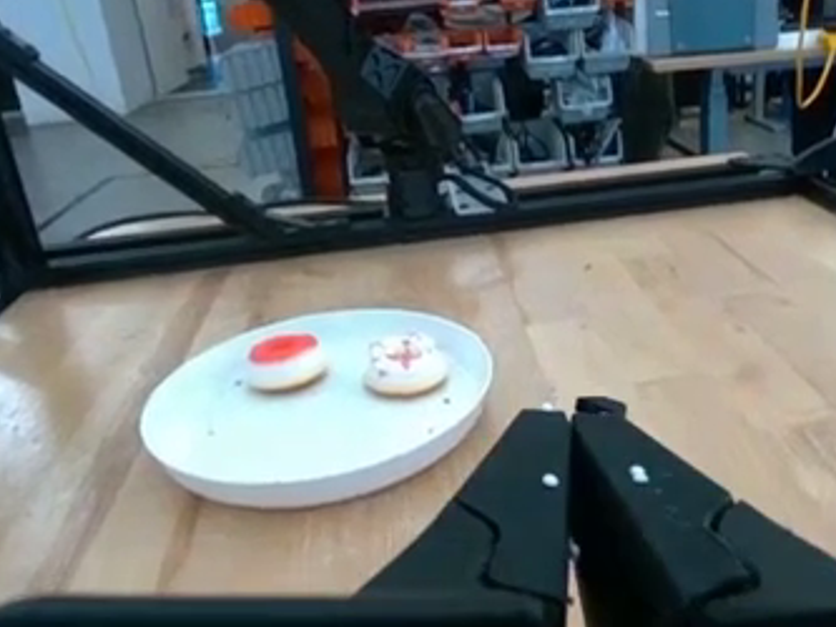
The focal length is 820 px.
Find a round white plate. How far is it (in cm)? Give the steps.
Position in the image: (307, 447)
Edges: (145, 438), (492, 380)
Size in pixels = √((492 - 145)² + (438 - 380)²) = 352 px
Actual size ≈ 18.7 cm
Depth = focal length · actual size / size in pixels = 820 · 18.7 / 352 = 43.6 cm
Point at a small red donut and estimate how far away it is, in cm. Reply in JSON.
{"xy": [277, 349], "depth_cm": 49.6}
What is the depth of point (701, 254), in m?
0.656
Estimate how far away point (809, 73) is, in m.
2.410
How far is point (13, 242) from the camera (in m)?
0.704
